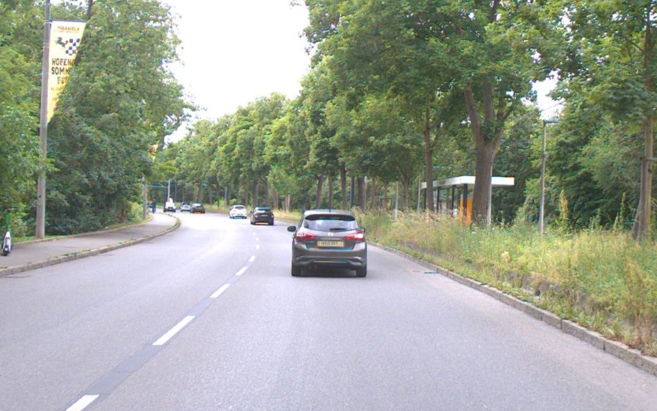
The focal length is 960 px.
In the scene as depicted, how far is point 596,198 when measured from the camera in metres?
63.4

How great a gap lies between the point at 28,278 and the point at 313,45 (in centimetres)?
1234

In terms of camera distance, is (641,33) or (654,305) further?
(641,33)

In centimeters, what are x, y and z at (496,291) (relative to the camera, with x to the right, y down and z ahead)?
(310, 150, 1762)

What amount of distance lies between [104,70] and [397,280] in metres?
25.7

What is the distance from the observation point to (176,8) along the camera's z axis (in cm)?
4752

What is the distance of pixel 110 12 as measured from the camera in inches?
1792

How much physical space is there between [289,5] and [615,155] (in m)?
34.8

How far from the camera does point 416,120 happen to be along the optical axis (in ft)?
123

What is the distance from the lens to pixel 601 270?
43.0 ft

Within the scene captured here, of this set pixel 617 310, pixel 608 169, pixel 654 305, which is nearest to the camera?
pixel 654 305

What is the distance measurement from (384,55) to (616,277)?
17.9 metres

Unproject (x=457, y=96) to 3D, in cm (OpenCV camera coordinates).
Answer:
(424, -339, 3136)

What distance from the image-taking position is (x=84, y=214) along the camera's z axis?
42.7 meters

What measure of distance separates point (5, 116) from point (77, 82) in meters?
13.5

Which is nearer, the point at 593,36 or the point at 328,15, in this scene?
the point at 593,36

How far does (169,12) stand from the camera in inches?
1965

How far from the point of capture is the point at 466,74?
26.1 meters

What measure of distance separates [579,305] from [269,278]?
9337 millimetres

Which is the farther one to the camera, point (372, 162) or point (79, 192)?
point (372, 162)

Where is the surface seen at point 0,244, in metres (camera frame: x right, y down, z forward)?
(-9.77, 1.10, 29.33)

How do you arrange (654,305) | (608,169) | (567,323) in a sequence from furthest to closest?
(608,169) → (567,323) → (654,305)

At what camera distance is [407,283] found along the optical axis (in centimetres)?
2092
